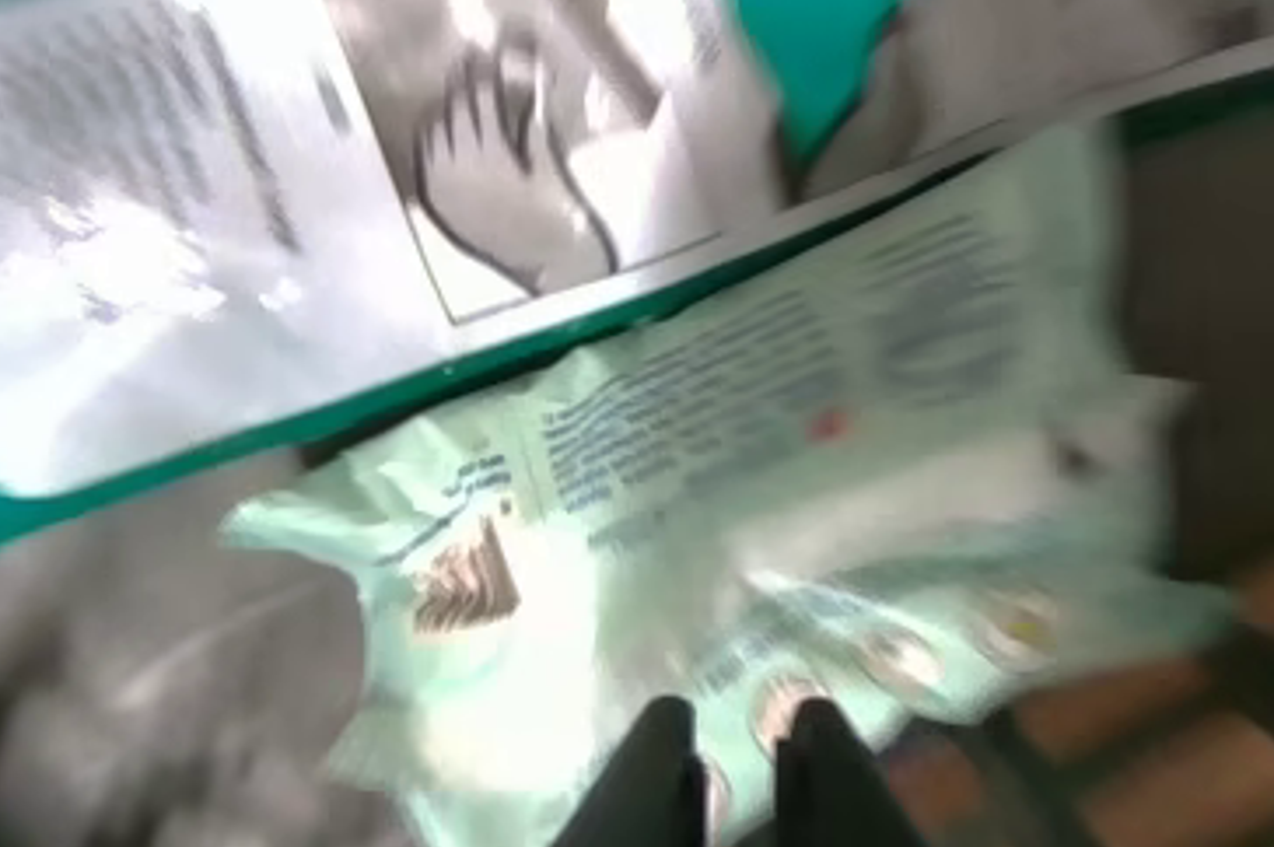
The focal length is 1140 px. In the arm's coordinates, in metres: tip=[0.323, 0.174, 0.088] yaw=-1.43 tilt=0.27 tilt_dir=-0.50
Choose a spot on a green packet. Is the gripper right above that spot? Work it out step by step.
Green packet: at (810, 495)
Where the gripper would land: (645, 493)
Gap right in the picture ≈ 0.023 m
Gap up in the picture ≈ -0.001 m
Picture right, in the arm's axes = (cos(yaw), sin(yaw)) = (cos(-1.43), sin(-1.43)) = (0.140, -0.990)
Picture up, in the arm's axes = (-sin(yaw), cos(yaw)) = (0.990, 0.140)
Move = gap right · picture right + gap up · picture up = 0.023 · (0.140, -0.990) + (-0.001) · (0.990, 0.140) = (0.002, -0.023) m
Goal = tip + move = (0.323, 0.174) + (0.002, -0.023) = (0.325, 0.151) m
Length of the move = √(0.002² + (-0.023)²) = 0.023 m
Lined up (within 0.02 m)? 0.023 ≥ 0.02, so no
